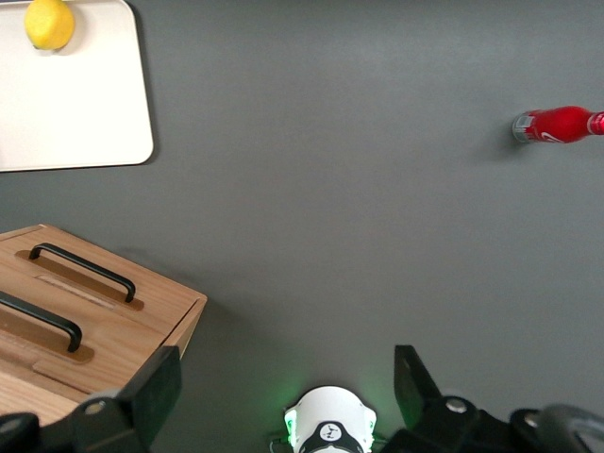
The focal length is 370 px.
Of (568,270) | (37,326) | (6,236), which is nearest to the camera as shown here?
(37,326)

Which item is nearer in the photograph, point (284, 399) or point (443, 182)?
point (443, 182)

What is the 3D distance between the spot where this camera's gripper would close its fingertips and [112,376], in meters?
0.336

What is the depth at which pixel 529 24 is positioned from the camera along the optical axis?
1.874 ft

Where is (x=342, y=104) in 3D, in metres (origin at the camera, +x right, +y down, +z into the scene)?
(0.060, -0.205, 0.606)

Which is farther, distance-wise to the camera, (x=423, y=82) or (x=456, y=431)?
(x=423, y=82)

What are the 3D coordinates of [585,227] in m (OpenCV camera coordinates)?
(0.499, 0.001, 0.643)

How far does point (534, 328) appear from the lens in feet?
2.259

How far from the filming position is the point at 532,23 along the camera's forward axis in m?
0.571

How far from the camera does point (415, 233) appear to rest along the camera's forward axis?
2.139 ft

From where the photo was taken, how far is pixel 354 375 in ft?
2.366

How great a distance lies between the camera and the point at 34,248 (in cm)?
52.9

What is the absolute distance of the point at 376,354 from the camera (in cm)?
70.9

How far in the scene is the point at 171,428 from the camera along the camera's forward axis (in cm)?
76.1

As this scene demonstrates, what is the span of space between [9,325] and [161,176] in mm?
320

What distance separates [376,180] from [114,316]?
0.456 metres

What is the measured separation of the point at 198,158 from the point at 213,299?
0.265 meters

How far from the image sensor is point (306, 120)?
614mm

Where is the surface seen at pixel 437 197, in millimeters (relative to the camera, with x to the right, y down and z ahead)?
(230, -52, 637)

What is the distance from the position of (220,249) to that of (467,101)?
49.8cm

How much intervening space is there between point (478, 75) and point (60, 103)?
2.303 ft

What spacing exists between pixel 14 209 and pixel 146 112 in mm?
312

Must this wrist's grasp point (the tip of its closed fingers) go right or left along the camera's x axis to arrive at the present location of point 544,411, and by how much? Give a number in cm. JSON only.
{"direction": "right", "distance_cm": 6.9}

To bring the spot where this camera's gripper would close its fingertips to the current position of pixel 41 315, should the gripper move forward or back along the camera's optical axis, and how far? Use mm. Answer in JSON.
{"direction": "forward", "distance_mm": 251}

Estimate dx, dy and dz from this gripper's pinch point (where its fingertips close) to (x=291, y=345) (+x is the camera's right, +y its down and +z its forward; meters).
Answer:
(-0.020, 0.179, 0.555)

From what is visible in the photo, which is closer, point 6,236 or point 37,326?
point 37,326

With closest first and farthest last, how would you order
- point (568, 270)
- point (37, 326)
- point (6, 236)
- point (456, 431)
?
point (456, 431) < point (37, 326) < point (6, 236) < point (568, 270)
